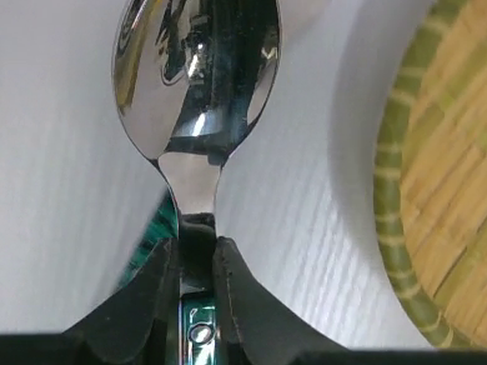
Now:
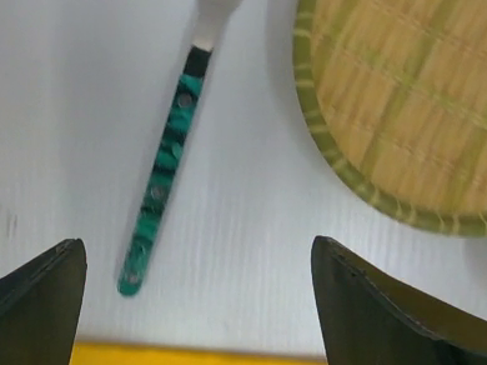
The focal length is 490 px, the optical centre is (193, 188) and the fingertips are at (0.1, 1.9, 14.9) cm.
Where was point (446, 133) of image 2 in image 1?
out of view
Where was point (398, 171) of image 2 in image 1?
[483, 305]
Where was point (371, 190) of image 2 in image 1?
[444, 332]
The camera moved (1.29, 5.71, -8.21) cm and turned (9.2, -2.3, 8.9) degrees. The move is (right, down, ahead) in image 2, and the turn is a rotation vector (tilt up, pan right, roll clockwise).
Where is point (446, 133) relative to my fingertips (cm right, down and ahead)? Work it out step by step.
Match in image 1: out of view, so can't triangulate
Depth ≈ 23.7 cm
Right of the camera ≈ 12.4 cm
Down from the camera ≈ -2.7 cm
Offset = (right, down, depth) - fingertips = (12.4, -2.7, 23.7) - (0.1, 1.9, 14.9) = (12.3, -4.6, 8.8) cm
Between the fingers? no
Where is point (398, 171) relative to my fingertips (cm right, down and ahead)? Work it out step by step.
Match in image 1: (483, 305)
Lens distortion: small
Corrected for the turn = (483, 305) rotated by (-9.2, 2.3, -8.9) degrees = (547, 344)
Shift in y = 344 - 171 = 173 px
Pixels from centre = 344 - 188 = 156 px
Depth = (focal length · move down - pixels from centre · move ahead) / shift = (490 · 5.71 - 156 · (-8.21)) / 173 = (2797.9 - (-1280.76)) / 173 = 4078.66 / 173 = 23.6 cm
Right of the camera = (x - centre x) · depth / focal length = (398 - 193) · 23.6 / 490 = 9.9 cm
Down from the camera = (y - centre y) · depth / focal length = (171 - 188) · 23.6 / 490 = -0.8 cm
Offset = (right, down, depth) - fingertips = (9.9, -0.8, 23.6) - (0.1, 1.9, 14.9) = (9.8, -2.7, 8.7) cm
Between the fingers? no
